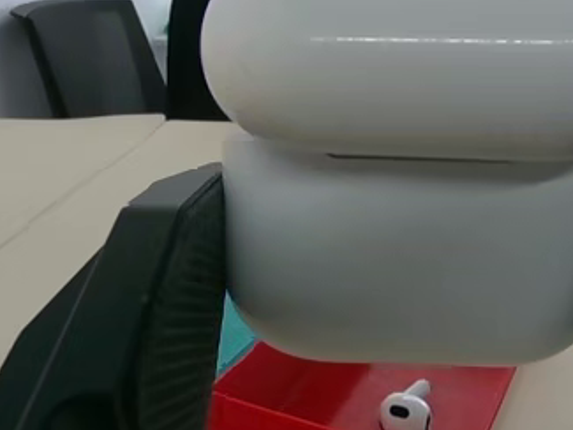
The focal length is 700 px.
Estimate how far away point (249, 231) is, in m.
0.089
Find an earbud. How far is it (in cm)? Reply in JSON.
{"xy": [404, 413], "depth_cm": 27.7}
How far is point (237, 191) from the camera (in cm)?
9.0
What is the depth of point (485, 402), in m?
0.301
